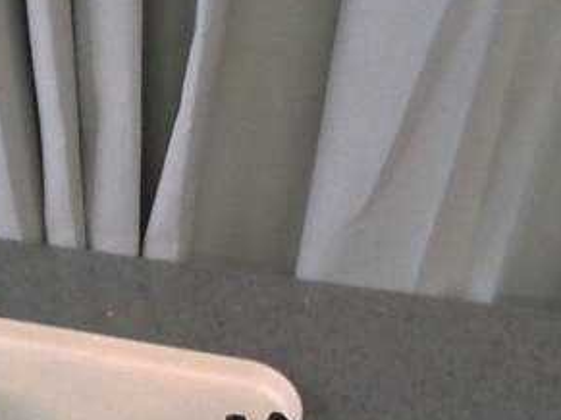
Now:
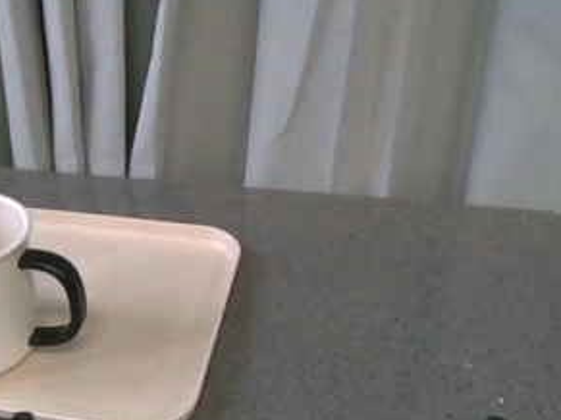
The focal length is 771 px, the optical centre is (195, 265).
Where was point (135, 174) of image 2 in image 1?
[152, 254]
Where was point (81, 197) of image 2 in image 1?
[80, 288]
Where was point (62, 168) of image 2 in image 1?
[56, 241]
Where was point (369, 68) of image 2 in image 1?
[489, 143]
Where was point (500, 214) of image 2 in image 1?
out of view
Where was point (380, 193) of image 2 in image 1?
[482, 297]
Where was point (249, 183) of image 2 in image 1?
[304, 275]
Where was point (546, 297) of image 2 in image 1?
out of view
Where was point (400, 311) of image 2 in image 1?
out of view
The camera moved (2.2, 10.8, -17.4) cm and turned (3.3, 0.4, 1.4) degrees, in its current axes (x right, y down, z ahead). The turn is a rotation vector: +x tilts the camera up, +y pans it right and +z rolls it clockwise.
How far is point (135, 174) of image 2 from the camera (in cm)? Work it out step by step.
Match in image 1: (152, 254)
Lens distortion: small
With the camera's turn undone = (152, 254) rotated by (-3.3, -0.4, -1.4) degrees = (147, 300)
Shift in y = 300 - 174 = 126 px
Pixels from centre = 300 - 265 = 35 px
Depth = (focal length · move down - pixels from centre · move ahead) / shift = (771 · 10.8 - 35 · (-17.4)) / 126 = (8326.8 - (-609)) / 126 = 8935.8 / 126 = 70.9 cm
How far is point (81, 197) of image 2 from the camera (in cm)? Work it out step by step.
Match in image 1: (80, 288)
Lens distortion: small
With the camera's turn undone = (80, 288) rotated by (-3.3, -0.4, -1.4) degrees = (75, 336)
Shift in y = 336 - 197 = 139 px
Pixels from centre = 336 - 265 = 71 px
Depth = (focal length · move down - pixels from centre · move ahead) / shift = (771 · 10.8 - 71 · (-17.4)) / 139 = (8326.8 - (-1235.4)) / 139 = 9562.2 / 139 = 68.8 cm
